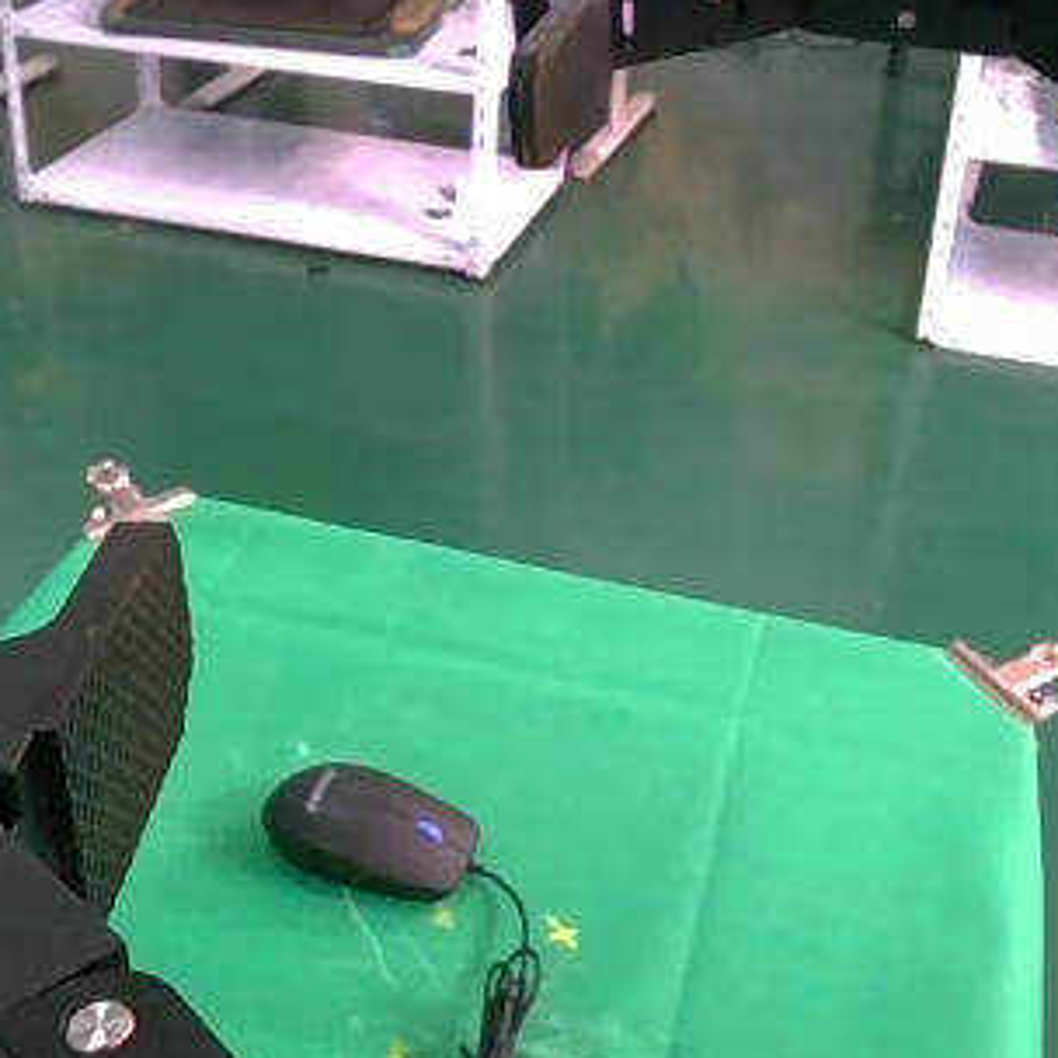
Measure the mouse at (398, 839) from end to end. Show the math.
Real size ≈ 10.1 cm
Opposite edges: (271, 797), (472, 864)
Apparent size = √((472 - 271)² + (864 - 797)²) = 212 px
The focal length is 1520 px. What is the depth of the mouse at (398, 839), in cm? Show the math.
Depth = focal length × real size / apparent size = 1520 × 10.1 / 212 = 72.4 cm
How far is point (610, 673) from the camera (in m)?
0.873
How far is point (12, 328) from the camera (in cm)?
246.9
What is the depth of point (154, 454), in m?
2.189
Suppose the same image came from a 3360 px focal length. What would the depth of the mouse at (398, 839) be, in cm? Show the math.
Depth = focal length × real size / apparent size = 3360 × 10.1 / 212 = 160.1 cm
